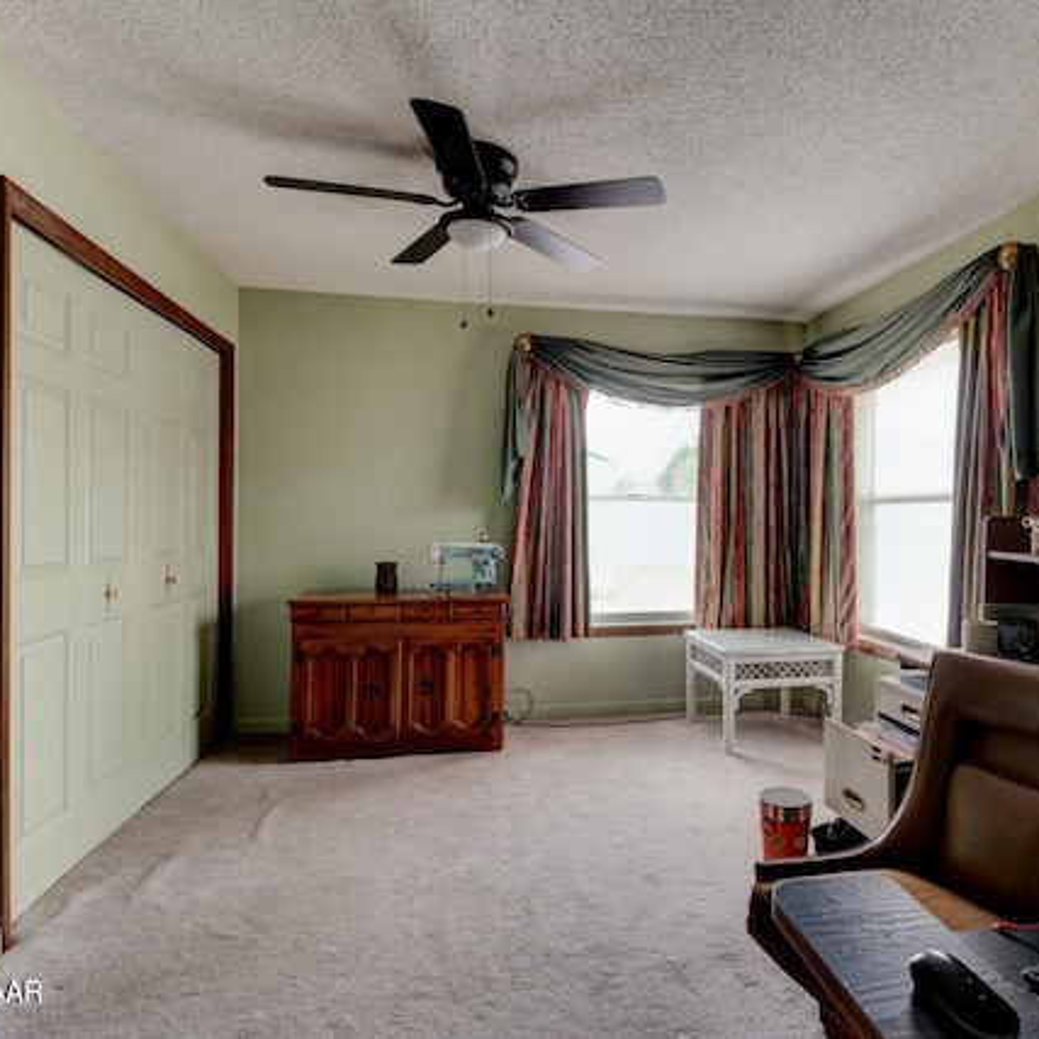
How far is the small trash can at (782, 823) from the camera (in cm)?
236.7
